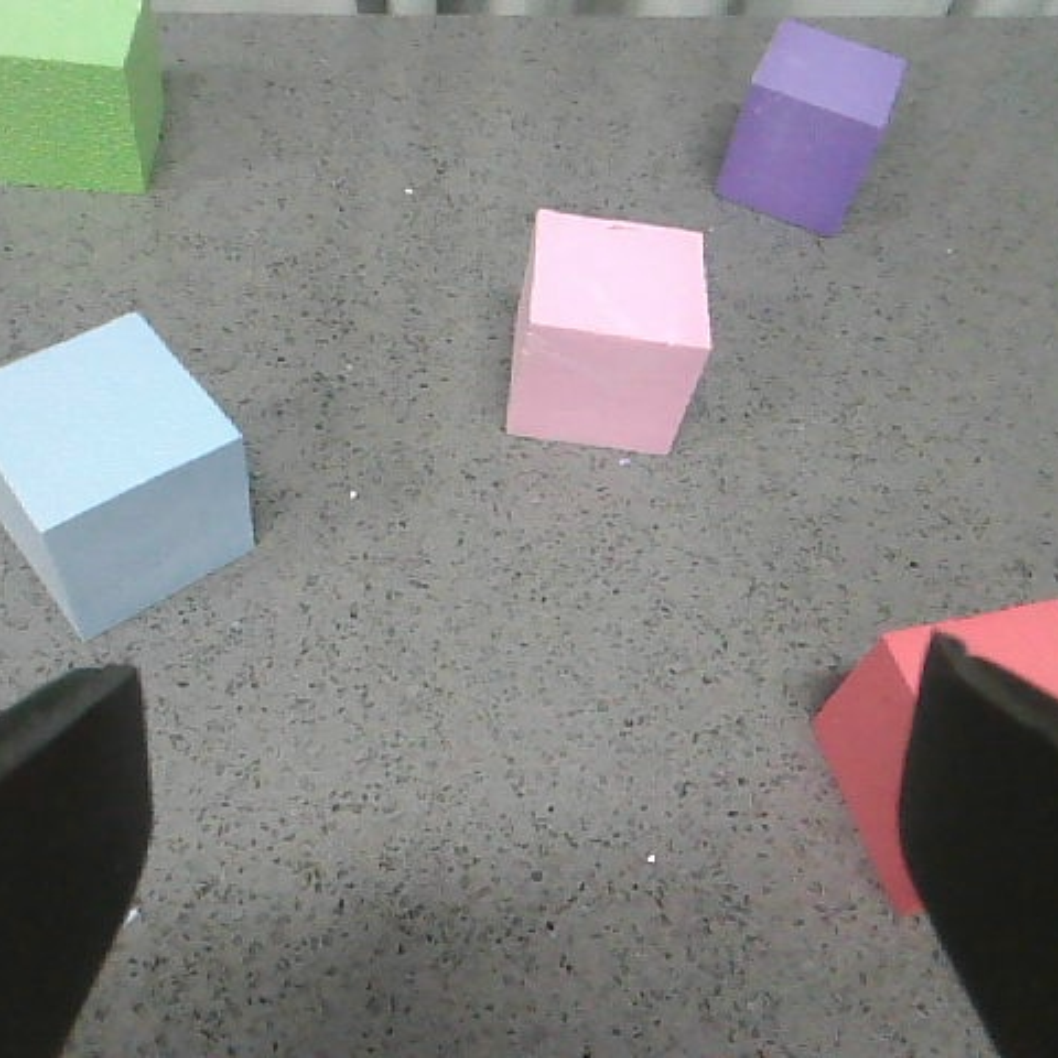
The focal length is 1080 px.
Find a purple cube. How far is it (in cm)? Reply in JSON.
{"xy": [814, 124], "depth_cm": 46.5}
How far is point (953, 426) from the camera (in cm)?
44.0
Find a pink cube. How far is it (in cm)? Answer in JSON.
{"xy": [611, 331], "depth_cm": 36.1}
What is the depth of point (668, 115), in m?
0.54
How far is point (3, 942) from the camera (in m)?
0.07
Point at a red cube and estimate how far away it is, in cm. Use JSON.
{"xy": [1032, 644], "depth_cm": 31.0}
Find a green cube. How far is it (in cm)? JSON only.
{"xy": [56, 87], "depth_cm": 41.2}
